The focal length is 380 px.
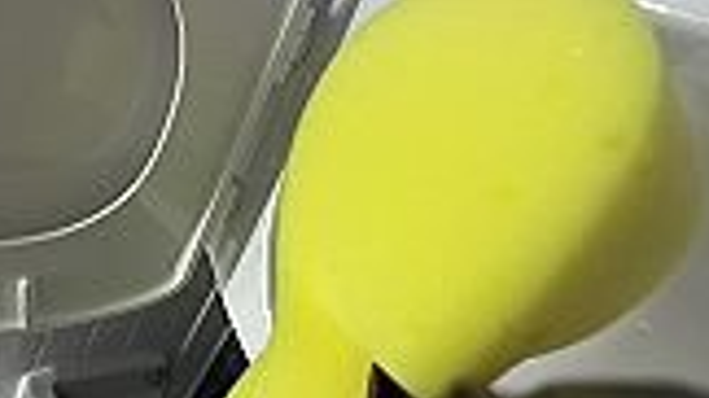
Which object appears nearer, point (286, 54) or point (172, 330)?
point (286, 54)

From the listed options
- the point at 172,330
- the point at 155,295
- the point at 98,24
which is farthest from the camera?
the point at 172,330

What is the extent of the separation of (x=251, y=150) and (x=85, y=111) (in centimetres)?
12.9

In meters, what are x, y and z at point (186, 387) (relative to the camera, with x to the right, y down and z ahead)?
(-0.473, 0.529, 1.047)

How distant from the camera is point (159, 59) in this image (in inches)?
9.40

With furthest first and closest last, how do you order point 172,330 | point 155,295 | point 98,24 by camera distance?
point 172,330 > point 155,295 > point 98,24

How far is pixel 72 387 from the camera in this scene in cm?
73.0

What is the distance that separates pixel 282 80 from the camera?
0.294 metres

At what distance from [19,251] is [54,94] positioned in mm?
106

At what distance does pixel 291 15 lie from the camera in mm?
257

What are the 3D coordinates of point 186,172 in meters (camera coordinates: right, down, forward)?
(-0.124, -0.019, 0.277)

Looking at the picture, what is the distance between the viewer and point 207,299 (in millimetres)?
937

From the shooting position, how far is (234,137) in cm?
28.4

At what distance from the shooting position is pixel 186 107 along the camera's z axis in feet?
0.823

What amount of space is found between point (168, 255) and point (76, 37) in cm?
16.5

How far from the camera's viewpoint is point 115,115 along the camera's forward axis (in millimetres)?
247

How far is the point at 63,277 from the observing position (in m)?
0.265

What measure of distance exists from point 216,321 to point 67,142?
0.859 metres

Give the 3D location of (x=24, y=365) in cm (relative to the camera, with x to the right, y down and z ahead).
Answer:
(-61.9, 31.2, 68.9)

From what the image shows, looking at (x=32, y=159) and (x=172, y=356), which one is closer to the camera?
(x=32, y=159)

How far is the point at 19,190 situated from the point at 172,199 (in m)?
0.091

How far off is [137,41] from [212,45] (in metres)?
0.044
